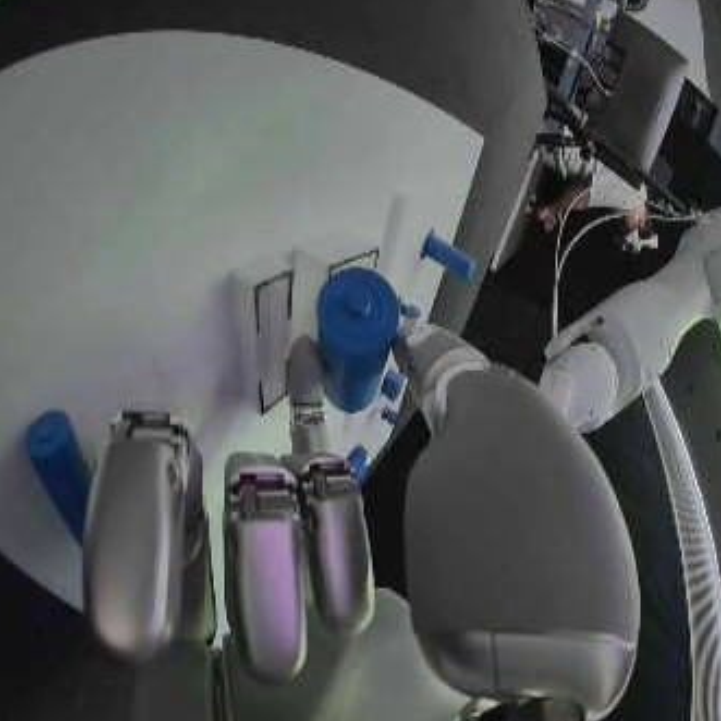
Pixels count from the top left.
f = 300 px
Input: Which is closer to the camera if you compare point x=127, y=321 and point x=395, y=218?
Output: point x=127, y=321
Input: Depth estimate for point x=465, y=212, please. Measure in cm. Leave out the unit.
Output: 32.1
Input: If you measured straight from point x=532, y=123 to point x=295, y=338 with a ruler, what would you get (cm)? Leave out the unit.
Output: 56.6
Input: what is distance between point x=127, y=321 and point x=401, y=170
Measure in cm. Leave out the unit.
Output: 15.8
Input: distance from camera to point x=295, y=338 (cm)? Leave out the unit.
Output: 13.4
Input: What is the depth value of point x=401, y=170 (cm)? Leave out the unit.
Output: 17.1
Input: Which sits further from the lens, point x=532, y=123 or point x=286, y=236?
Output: point x=532, y=123
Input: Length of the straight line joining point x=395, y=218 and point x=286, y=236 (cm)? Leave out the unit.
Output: 9.2
